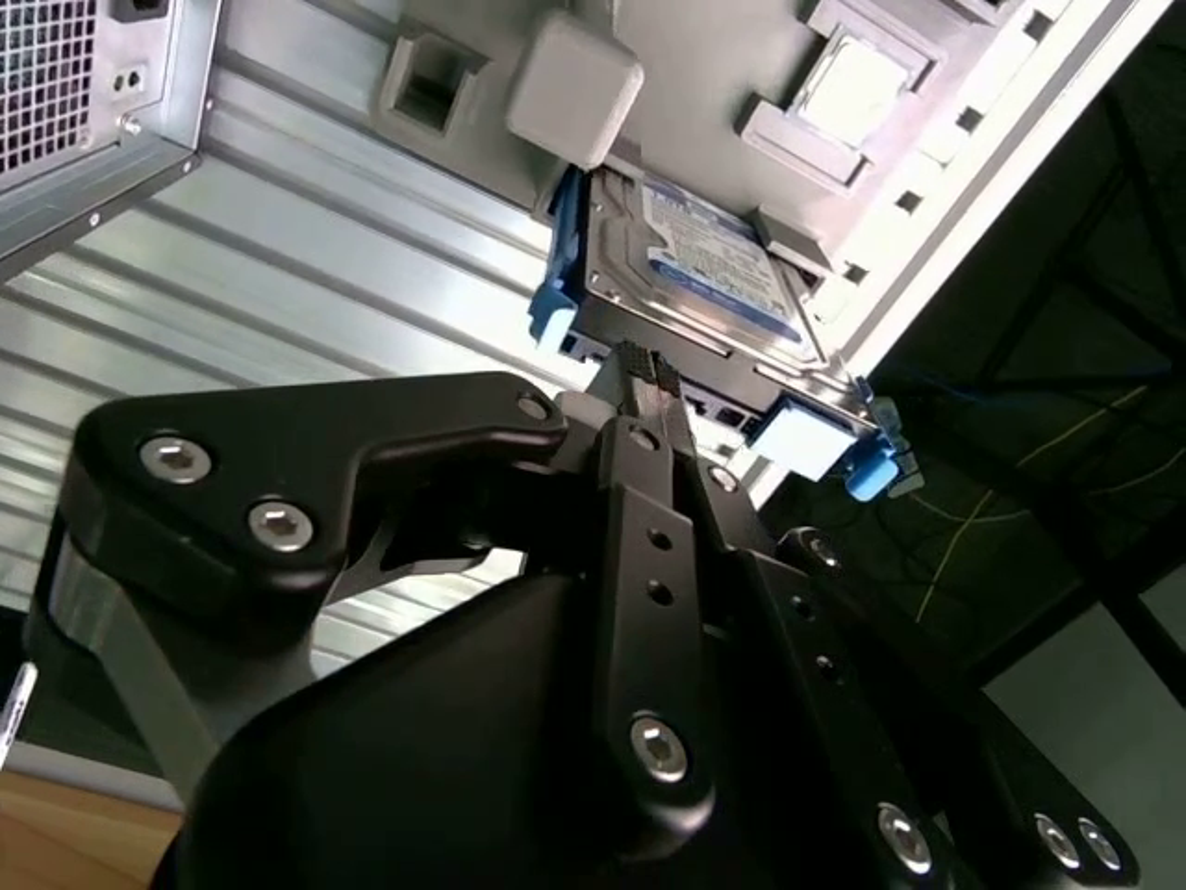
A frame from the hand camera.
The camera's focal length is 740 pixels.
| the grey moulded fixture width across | 3 centimetres. |
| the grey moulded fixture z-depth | 18 centimetres. |
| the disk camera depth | 25 centimetres. |
